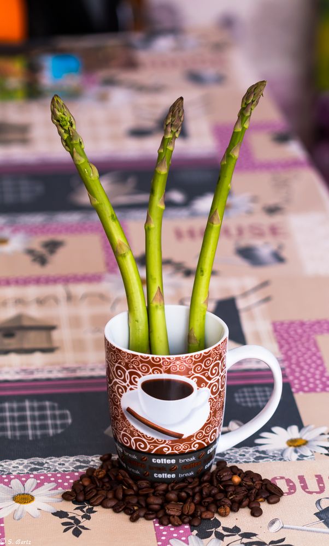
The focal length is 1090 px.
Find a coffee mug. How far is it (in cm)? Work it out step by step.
Location: (175, 398)
Edges: (134, 474), (219, 318)
Size in the image = √((219 − 134)² + (474 − 318)²) = 178 px
Real size ≈ 11.6 cm
Distance = focal length × real size / size in the image = 1090 × 11.6 / 178 = 71.0 cm
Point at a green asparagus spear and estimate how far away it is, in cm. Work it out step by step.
Location: (218, 219)
Edges: (189, 352), (251, 85)
Size in the image = √((251 − 189)² + (352 − 85)²) = 274 px
Real size ≈ 17.8 cm
Distance = focal length × real size / size in the image = 1090 × 17.8 / 274 = 70.8 cm
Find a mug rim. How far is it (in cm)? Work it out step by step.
Location: (169, 356)
Edges: (105, 337), (227, 334)
Size in the image = √((227 − 105)² + (337 − 334)²) = 122 px
Real size ≈ 8.1 cm
Distance = focal length × real size / size in the image = 1090 × 8.1 / 122 = 72.4 cm
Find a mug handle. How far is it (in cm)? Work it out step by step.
Location: (269, 405)
Edges: (229, 449), (263, 347)
Size in the image = √((263 − 229)² + (449 − 347)²) = 108 px
Real size ≈ 7.3 cm
Distance = focal length × real size / size in the image = 1090 × 7.3 / 108 = 73.7 cm
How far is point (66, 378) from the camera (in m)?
0.875
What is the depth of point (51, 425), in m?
0.812
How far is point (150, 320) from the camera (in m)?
0.723
